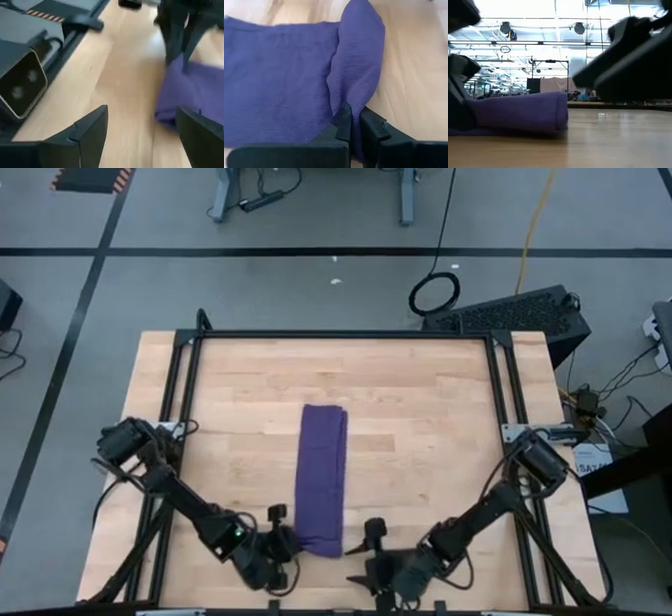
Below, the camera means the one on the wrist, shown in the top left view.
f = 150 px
**Which has the lower depth value, the towel near column 215, row 101 or the surface at column 113, row 18?**
the towel near column 215, row 101

**Is the surface at column 101, row 44 further away from the camera than the surface at column 133, row 14? (Y/N)**
N

**Which one is less deep in the scene, the surface at column 220, row 60 or the surface at column 95, row 70?**
the surface at column 95, row 70

**Give the depth of the surface at column 130, row 89 relative to the camera.**
0.168 metres

**the camera and the surface at column 140, row 121 more than 0.09 metres apart? (Y/N)**
Y

**Estimate, in the real 3D scene, the distance from the towel near column 215, row 101 to the surface at column 95, row 70.**
0.149 metres

**Length of the straight line joining the surface at column 220, row 60 and the surface at column 113, row 18?**
0.193 metres

**How far is the surface at column 133, row 14 to the surface at column 140, row 121?**
0.224 metres

